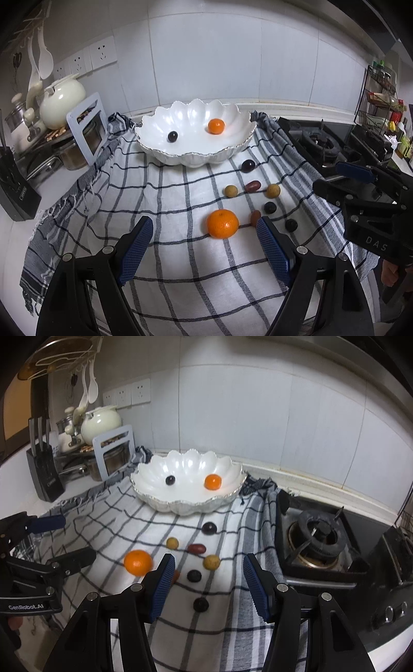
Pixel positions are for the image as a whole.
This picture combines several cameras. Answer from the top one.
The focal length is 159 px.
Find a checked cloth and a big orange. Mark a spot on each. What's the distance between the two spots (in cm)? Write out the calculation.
Checked cloth: pixel (168, 232), depth: about 23.5 cm
Big orange: pixel (222, 223), depth: about 20.9 cm
Difference in the image plane: about 8.5 cm
Depth difference = 23.5 - 20.9 = 2.6 cm
Distance = sqrt(difference in the image plane^2 + depth difference^2) = sqrt(8.5^2 + 2.6^2) = 8.9 cm
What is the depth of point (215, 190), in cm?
29.5
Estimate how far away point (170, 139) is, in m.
0.389
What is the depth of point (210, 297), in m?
0.164
